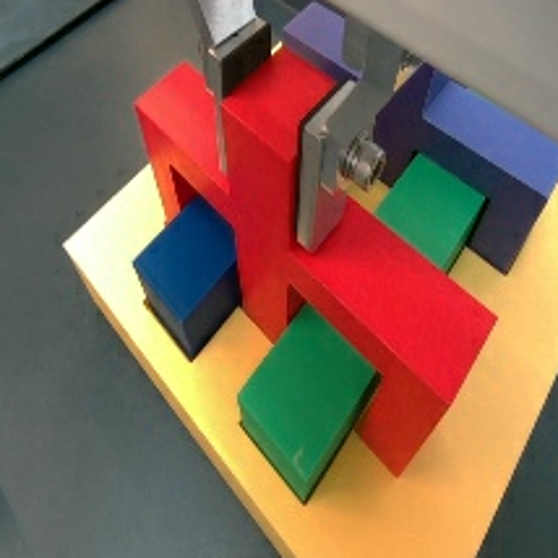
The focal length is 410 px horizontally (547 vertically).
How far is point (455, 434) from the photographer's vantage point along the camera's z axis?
0.607 ft

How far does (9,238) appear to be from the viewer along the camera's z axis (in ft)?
0.979

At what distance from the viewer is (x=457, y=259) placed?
22.5 cm

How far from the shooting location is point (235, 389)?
19.4 centimetres

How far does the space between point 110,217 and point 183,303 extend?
3.46 inches

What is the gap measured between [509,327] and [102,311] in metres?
0.236

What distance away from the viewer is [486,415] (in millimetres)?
188

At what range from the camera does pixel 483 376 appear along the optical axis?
19.6 cm

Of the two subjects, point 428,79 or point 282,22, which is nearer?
point 428,79

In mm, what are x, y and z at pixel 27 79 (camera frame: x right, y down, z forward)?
(-243, -145, 375)

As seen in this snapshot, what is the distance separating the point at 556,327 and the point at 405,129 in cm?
10.5

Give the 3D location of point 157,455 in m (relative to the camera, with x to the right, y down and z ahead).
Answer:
(-0.071, 0.077, 0.234)

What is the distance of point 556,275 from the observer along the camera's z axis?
8.61 inches

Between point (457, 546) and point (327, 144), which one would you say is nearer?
point (327, 144)

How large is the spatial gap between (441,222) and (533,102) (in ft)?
0.453

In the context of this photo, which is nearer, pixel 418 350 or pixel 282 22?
pixel 418 350

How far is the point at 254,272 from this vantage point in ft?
0.573

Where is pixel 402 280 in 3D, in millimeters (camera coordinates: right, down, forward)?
(41, 0, 139)

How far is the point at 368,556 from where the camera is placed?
164 mm

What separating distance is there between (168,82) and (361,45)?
0.105 m

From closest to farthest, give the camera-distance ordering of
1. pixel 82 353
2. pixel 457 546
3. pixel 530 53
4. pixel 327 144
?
1. pixel 530 53
2. pixel 327 144
3. pixel 457 546
4. pixel 82 353

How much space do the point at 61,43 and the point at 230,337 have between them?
34.4 centimetres

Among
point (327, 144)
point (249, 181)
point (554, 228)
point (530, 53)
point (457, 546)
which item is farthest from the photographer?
point (554, 228)
